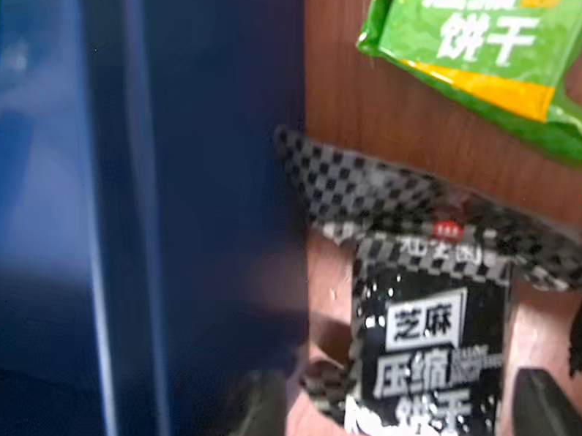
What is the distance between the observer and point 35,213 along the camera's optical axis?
159 mm

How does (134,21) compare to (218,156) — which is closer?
(134,21)

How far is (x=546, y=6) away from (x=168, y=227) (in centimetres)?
6.6

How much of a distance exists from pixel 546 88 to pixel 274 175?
57mm

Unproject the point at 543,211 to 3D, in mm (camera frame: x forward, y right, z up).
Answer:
(98, 54, 1)

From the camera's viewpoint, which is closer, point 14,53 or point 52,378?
point 14,53

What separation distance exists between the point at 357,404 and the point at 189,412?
0.035 meters

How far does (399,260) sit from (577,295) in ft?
0.137

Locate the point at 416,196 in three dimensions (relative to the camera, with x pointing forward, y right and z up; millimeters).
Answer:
(95, 25, 4)

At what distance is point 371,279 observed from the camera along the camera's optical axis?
0.102 metres

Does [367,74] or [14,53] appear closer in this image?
[367,74]

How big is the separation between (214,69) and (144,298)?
33mm

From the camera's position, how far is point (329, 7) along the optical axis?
10.4 centimetres

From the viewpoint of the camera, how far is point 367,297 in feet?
0.338

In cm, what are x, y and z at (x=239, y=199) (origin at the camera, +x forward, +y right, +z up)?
(9.5, -0.8, 0.4)

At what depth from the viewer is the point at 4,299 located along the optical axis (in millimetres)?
175

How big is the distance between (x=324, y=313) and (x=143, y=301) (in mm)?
61

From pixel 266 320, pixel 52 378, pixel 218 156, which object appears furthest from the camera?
pixel 52 378

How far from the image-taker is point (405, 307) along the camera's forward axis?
9.9cm

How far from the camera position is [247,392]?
9.2cm

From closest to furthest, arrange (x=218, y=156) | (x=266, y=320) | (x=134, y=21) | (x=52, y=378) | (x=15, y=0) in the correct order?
(x=134, y=21) < (x=218, y=156) < (x=266, y=320) < (x=15, y=0) < (x=52, y=378)

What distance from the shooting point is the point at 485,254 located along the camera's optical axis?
0.090m

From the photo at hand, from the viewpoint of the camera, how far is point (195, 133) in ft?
0.265
